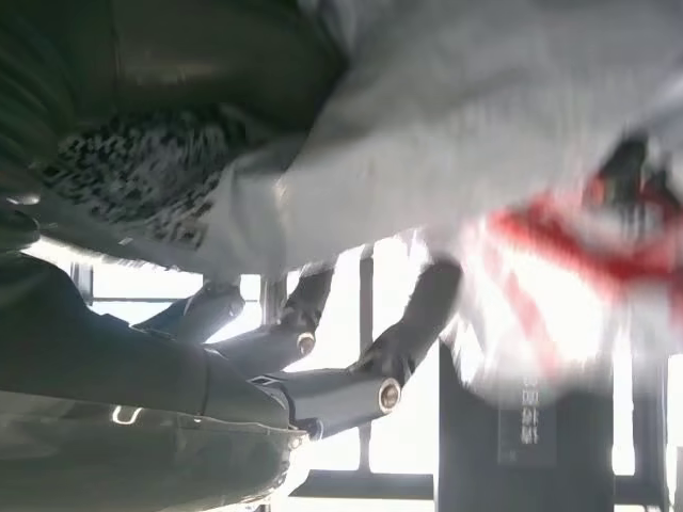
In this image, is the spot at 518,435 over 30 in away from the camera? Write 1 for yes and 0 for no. 0
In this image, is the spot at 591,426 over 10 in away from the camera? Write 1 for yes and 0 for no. 1
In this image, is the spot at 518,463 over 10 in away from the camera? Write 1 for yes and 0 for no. 1
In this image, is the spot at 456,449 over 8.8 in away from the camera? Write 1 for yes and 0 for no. 1
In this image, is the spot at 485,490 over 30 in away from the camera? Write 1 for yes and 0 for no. 0
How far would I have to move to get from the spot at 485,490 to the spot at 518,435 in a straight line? Measured point to point, the spot at 485,490 and the spot at 518,435 are 5.4 cm apart.
